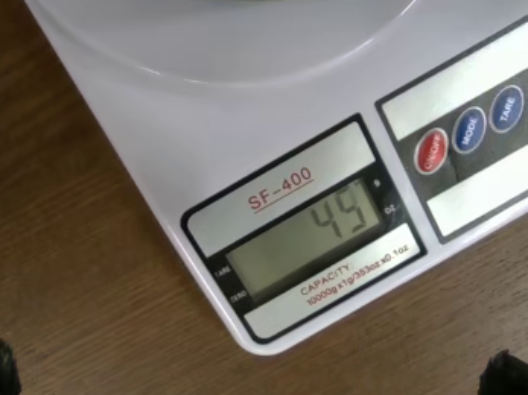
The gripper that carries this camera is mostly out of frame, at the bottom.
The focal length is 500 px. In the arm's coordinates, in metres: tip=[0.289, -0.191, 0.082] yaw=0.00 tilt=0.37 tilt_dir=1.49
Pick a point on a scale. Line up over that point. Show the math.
Scale: at (318, 239)
Spot straight below the gripper: (248, 284)
Gap right in the picture: about 0.024 m
Gap up in the picture: about 0.016 m
Picture right, in the arm's axes = (cos(yaw), sin(yaw)) = (cos(0.00), sin(0.00)) = (1.000, 0.000)
Picture up, in the arm's axes = (-sin(yaw), cos(yaw)) = (0.000, 1.000)
Move = gap right * picture right + gap up * picture up = 0.024 * (1.000, 0.000) + 0.016 * (0.000, 1.000) = (0.024, 0.016) m
Target = tip + move = (0.289, -0.191) + (0.024, 0.016) = (0.313, -0.175) m
Length of the move = sqrt(0.024^2 + 0.016^2) = 0.029 m
Lined up before moving (within 0.02 m)? 0.029 >= 0.02, so no
